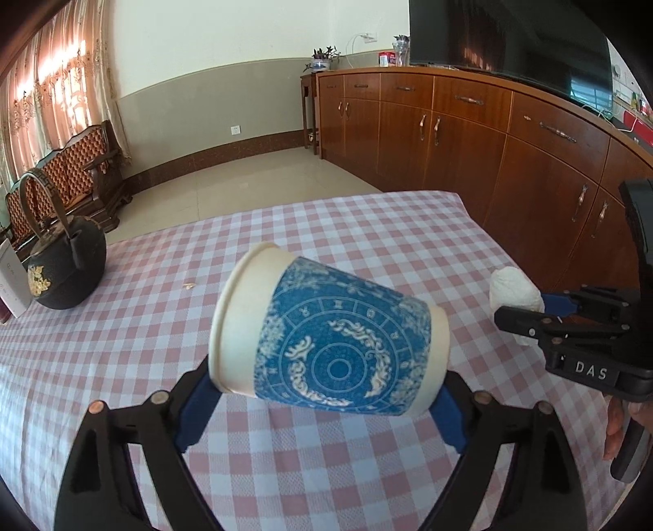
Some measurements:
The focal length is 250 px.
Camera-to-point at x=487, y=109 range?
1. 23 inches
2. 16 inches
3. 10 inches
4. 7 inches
1.
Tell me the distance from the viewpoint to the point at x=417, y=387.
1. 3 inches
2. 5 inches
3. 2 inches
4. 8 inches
1.
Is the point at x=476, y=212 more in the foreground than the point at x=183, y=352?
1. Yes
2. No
2.
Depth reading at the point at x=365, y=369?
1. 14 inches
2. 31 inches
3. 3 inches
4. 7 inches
3.
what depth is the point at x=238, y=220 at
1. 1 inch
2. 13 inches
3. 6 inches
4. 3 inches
2.
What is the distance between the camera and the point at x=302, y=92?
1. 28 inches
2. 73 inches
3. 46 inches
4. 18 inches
2.
